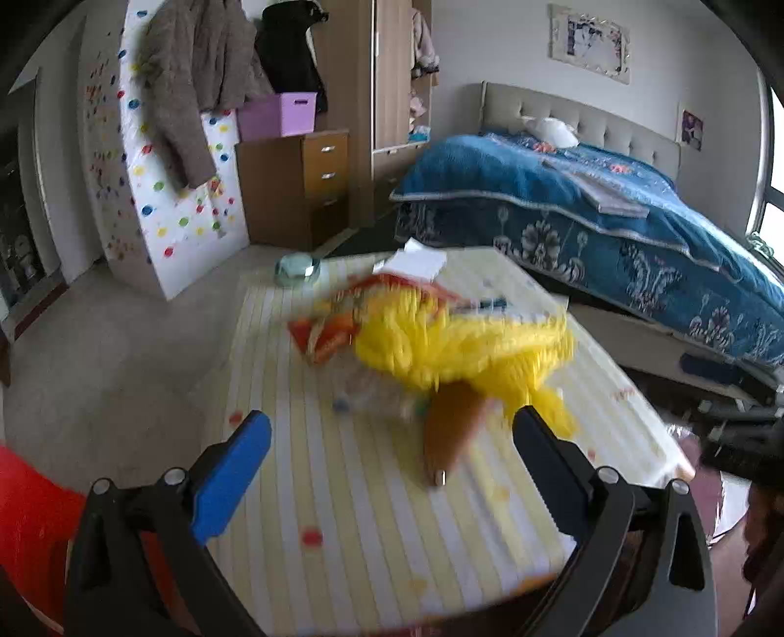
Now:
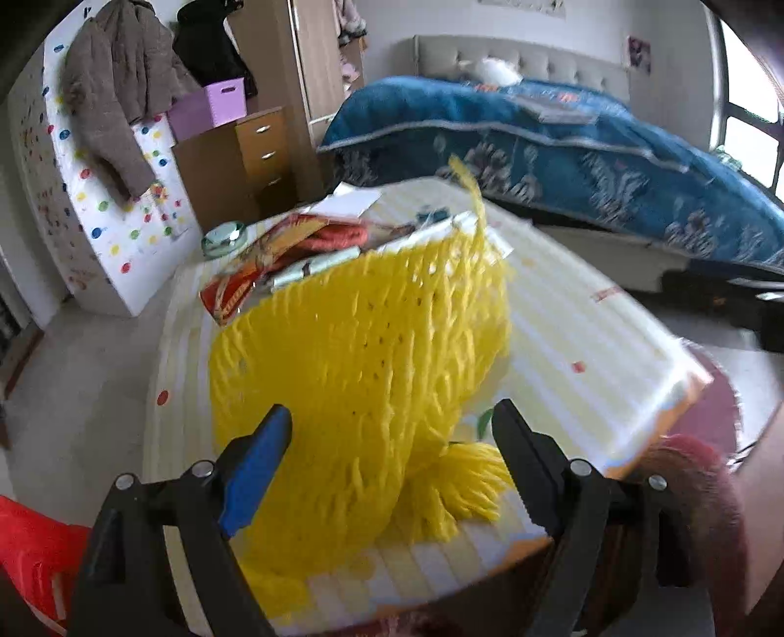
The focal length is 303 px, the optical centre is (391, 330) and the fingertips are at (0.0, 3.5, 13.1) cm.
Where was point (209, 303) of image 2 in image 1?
[302, 342]
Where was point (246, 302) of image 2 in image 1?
[340, 354]
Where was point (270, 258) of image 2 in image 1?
[367, 318]
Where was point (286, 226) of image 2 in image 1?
[379, 286]
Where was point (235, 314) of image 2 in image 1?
[328, 363]
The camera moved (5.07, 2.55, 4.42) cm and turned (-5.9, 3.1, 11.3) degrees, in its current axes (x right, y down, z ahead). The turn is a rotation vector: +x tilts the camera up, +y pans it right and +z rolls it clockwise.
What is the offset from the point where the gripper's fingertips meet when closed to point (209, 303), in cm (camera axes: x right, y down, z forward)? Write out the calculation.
Same point in image 1: (302, 342)
Lens distortion: too large to triangulate
Estimated depth ≈ 20.9 cm
Right of the camera ≈ -14.4 cm
Down from the camera ≈ -2.2 cm
Offset = (right, down, depth) − fingertips = (-14.4, -2.2, 20.9) − (0.0, 3.5, 13.1) = (-14.4, -5.7, 7.8) cm
Between the fingers? no
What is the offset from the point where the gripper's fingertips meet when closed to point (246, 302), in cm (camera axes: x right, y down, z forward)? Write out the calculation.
Same point in image 1: (340, 354)
Lens distortion: too large to triangulate
Estimated depth ≈ 20.3 cm
Right of the camera ≈ -10.6 cm
Down from the camera ≈ -2.1 cm
Offset = (right, down, depth) − fingertips = (-10.6, -2.1, 20.3) − (0.0, 3.5, 13.1) = (-10.6, -5.6, 7.2) cm
Between the fingers? no
